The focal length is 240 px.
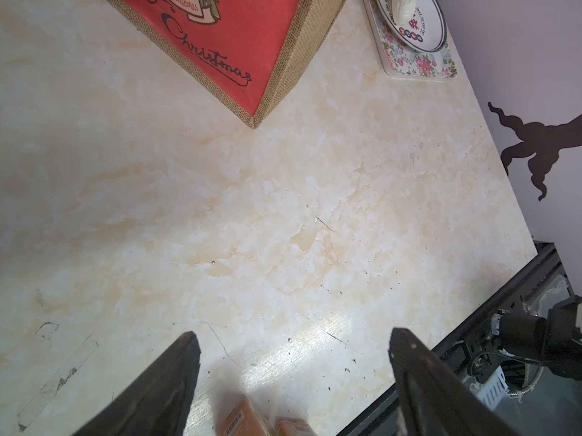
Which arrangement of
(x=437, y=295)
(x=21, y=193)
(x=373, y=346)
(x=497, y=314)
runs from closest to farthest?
(x=21, y=193), (x=373, y=346), (x=437, y=295), (x=497, y=314)

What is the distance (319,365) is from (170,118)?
330 millimetres

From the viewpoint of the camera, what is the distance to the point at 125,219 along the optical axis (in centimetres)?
24.8

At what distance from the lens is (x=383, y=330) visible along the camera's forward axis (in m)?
0.352

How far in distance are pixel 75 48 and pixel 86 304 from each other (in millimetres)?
246

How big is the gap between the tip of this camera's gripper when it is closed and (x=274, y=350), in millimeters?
214

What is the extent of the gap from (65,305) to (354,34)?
546mm

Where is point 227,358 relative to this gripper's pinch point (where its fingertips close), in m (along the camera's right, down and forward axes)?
(-0.069, 0.093, 0.169)

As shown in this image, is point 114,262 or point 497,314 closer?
point 114,262

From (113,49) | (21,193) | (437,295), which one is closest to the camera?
(21,193)

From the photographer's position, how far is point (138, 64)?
276mm

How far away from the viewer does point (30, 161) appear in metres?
0.225

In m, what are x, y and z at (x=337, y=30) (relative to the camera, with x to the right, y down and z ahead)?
(0.083, -0.312, 0.420)

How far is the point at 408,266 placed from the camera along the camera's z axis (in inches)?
15.41

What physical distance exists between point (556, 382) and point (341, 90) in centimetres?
68.4

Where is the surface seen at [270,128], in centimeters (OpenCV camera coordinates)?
(-2.8, -11.7, 33.3)

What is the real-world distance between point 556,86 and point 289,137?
0.630 meters

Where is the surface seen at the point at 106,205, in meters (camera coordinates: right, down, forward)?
(-0.183, -0.012, 0.244)

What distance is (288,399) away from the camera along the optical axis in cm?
28.5

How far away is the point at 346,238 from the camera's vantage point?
35.3 cm

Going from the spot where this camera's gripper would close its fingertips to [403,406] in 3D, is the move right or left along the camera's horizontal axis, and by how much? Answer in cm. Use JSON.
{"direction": "right", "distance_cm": 4.1}

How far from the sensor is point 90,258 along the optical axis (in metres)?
0.232

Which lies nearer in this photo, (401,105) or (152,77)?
(152,77)

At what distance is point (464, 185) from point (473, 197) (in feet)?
0.105

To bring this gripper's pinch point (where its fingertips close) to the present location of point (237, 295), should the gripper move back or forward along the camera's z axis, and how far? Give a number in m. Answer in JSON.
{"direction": "forward", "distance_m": 0.183}

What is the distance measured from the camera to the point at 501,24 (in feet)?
1.847

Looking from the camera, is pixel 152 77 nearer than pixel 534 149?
Yes
